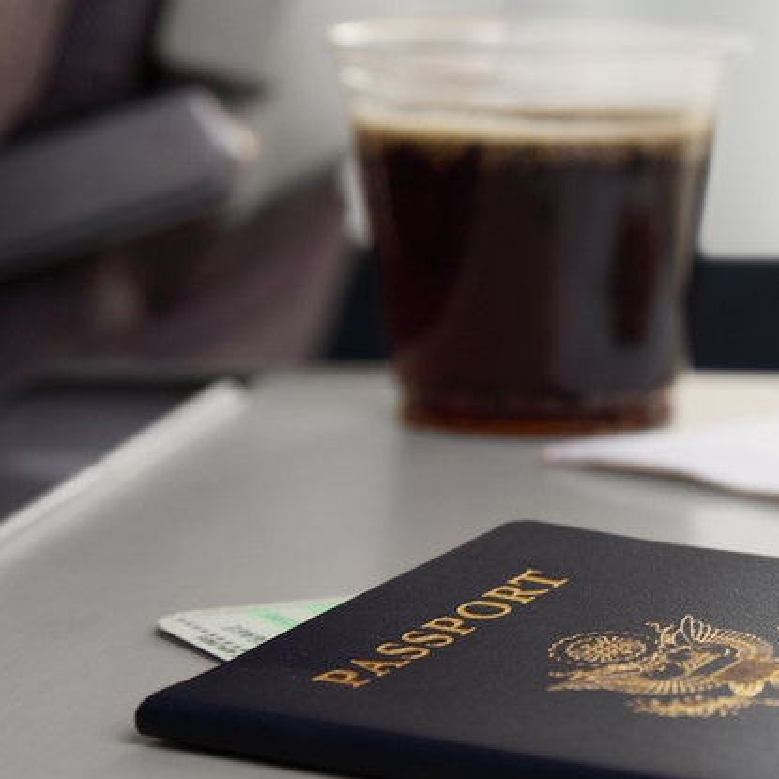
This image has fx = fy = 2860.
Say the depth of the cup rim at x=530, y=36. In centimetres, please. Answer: 57.1 cm.
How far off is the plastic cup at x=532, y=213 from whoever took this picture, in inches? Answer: 21.2 in.
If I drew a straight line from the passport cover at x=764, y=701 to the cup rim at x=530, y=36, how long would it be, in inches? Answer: 9.2 in.
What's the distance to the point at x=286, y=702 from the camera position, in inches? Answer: 14.8 in.
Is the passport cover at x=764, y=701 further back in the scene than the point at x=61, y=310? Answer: No.
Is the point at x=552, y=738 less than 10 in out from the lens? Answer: No.
